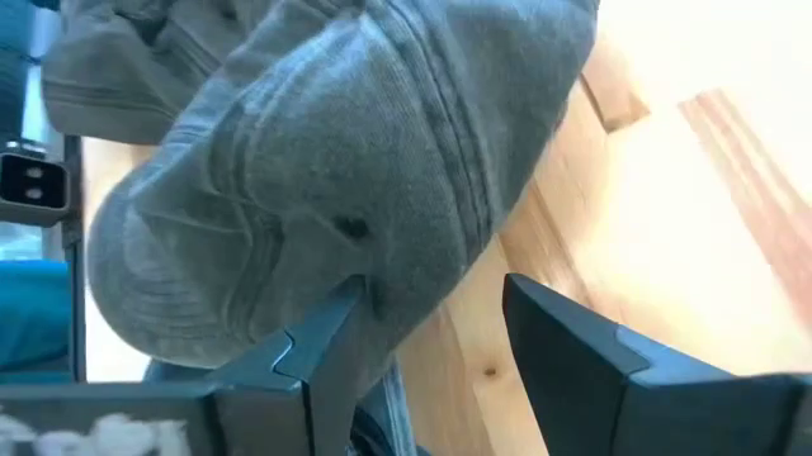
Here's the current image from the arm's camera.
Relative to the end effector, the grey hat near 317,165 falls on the left.
